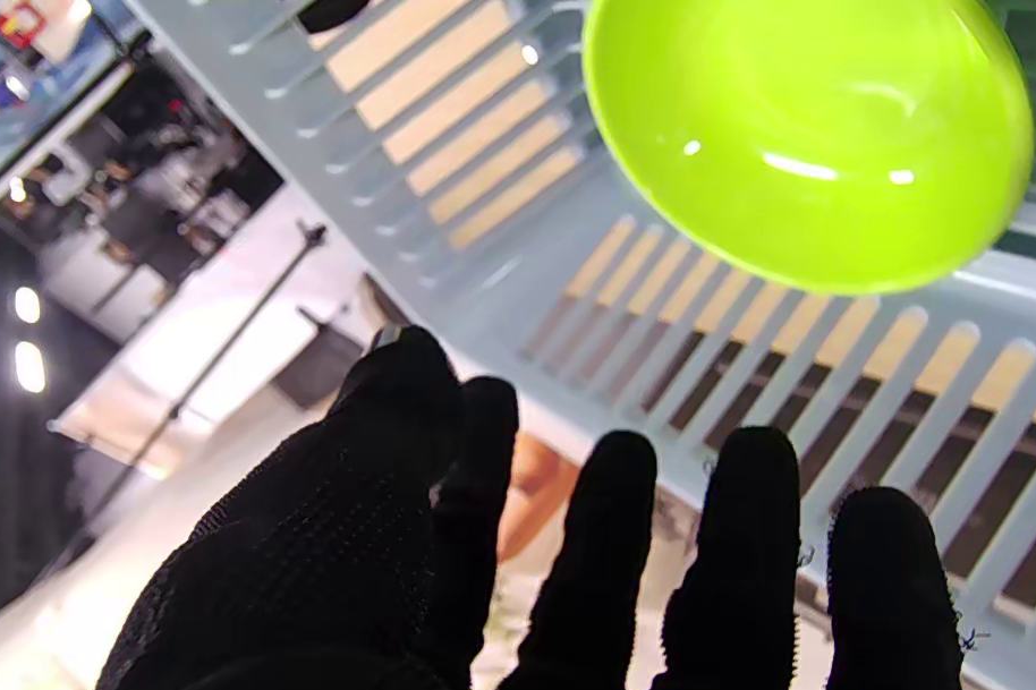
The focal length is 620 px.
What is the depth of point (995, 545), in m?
0.22
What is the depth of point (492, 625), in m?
0.57
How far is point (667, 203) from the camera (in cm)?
27.0
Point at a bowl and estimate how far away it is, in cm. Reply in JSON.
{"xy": [809, 136], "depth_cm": 24.3}
